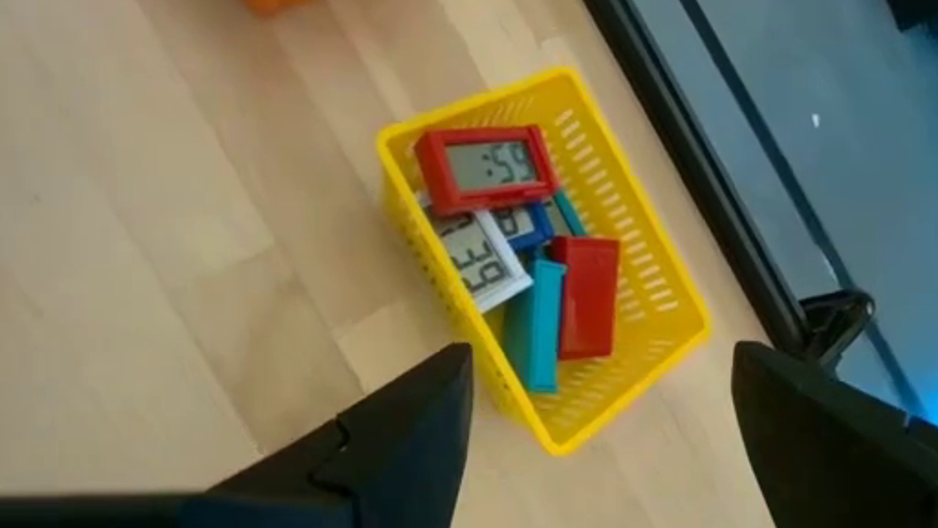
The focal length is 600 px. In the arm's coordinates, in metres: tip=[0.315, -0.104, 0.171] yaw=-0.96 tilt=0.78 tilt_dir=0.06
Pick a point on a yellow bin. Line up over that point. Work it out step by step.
Yellow bin: at (616, 316)
Spot straight below the gripper: (387, 410)
Offset right in the image ≈ 0.123 m
Offset up in the image ≈ 0.054 m
Image right, in the arm's axes = (cos(yaw), sin(yaw)) = (cos(-0.96), sin(-0.96)) = (0.574, -0.819)
Image up, in the arm's axes = (-sin(yaw), cos(yaw)) = (0.819, 0.574)
Move = offset right × image right + offset up × image up = 0.123 × (0.574, -0.819) + 0.054 × (0.819, 0.574) = (0.115, -0.070) m
Target = tip + move = (0.315, -0.104) + (0.115, -0.070) = (0.430, -0.174) m
Distance to move = √(0.115² + (-0.070)²) = 0.135 m
Lined up to begin with (within 0.02 m)? 0.135 ≥ 0.02, so no
